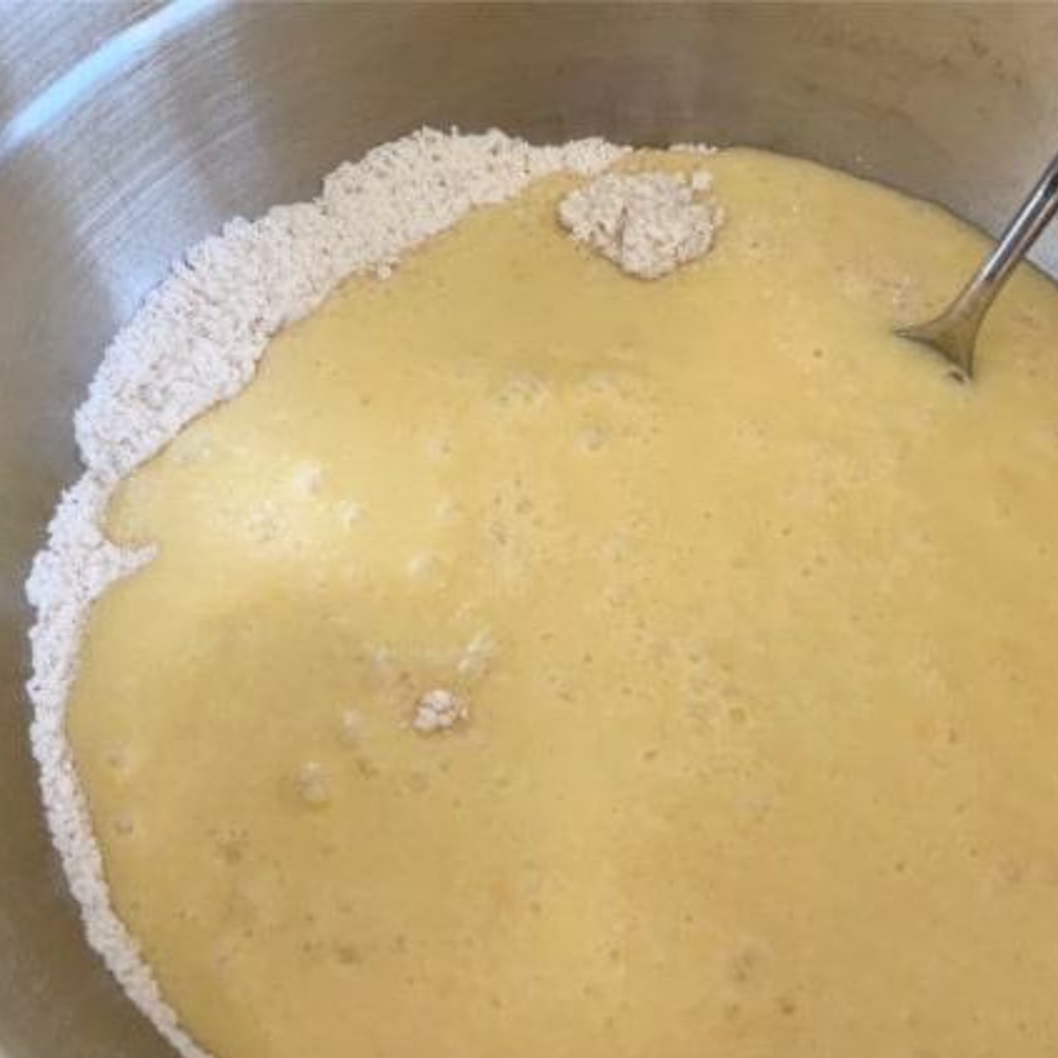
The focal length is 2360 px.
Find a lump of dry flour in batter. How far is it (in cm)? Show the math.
Pixel: (644, 218)
Endpoints: (559, 216), (721, 223)
Size in the image = sqrt((721 - 559)^2 + (223 - 216)^2) = 162 px
Real size ≈ 3.1 cm
Distance from the camera = focal length * real size / size in the image = 2360 * 3.1 / 162 = 45.2 cm
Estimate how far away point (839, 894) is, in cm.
39.3
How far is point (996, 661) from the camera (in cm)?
41.1
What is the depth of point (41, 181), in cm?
41.2
